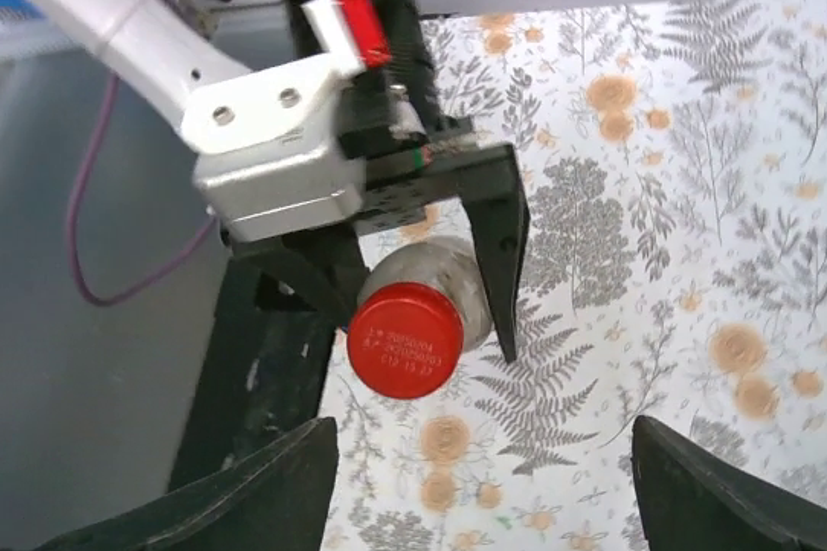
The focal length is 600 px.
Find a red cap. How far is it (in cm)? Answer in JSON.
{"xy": [405, 341], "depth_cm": 20.6}
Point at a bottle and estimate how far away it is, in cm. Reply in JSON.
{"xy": [421, 316], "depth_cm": 20.2}
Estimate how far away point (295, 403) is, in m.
0.520
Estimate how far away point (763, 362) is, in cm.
45.3
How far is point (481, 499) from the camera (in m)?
0.456
